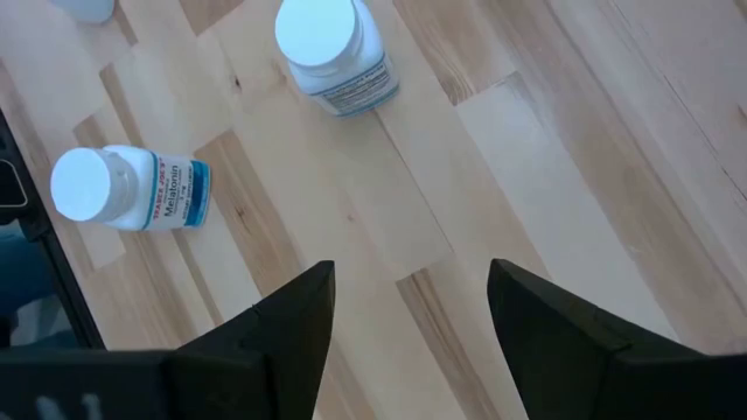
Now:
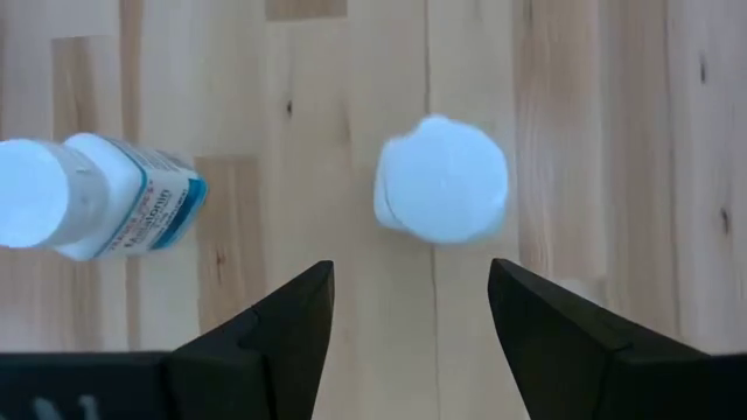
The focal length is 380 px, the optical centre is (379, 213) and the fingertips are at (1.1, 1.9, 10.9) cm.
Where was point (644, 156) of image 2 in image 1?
out of view
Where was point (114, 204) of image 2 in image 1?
[142, 178]
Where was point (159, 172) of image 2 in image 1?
[165, 155]
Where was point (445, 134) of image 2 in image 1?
out of view
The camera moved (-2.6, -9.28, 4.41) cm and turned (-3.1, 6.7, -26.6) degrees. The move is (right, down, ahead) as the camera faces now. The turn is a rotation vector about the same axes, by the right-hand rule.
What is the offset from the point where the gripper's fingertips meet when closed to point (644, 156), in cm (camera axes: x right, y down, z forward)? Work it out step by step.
In image 1: out of view, so can't triangulate
Estimated depth: about 19.3 cm
Right of the camera = (x - centre x) * depth / focal length = (644 - 379) * 19.3 / 380 = 13.5 cm
Down from the camera = (y - centre y) * depth / focal length = (156 - 213) * 19.3 / 380 = -2.9 cm
From the fingertips = (right, down, depth) - fingertips = (13.5, -2.9, 19.3) - (1.1, 1.9, 10.9) = (12.4, -4.8, 8.4) cm
If I closed now, would that point be between the fingertips? no
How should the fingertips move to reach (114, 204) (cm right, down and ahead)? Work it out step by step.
In image 1: (142, 178)
Lens distortion: small
Without the rotation = (142, 178) rotated by (3.1, -6.7, 26.6) degrees = (124, 31)
Parallax in y = 31 - 204 = -173 px
Pixels from centre = 31 - 213 = -182 px
Depth = (focal length * move down - pixels from centre * move ahead) / parallax = (380 * (-9.28) - (-182) * 4.41) / (-173) = (-3526.4 - (-802.62)) / (-173) = -2723.78 / (-173) = 15.7 cm
Right of the camera = (x - centre x) * depth / focal length = (114 - 379) * 15.7 / 380 = -10.9 cm
Down from the camera = (y - centre y) * depth / focal length = (204 - 213) * 15.7 / 380 = -0.4 cm
From the fingertips = (right, down, depth) - fingertips = (-10.9, -0.4, 15.7) - (1.1, 1.9, 10.9) = (-12.0, -2.3, 4.8) cm
If I closed now, would that point be between the fingertips? no
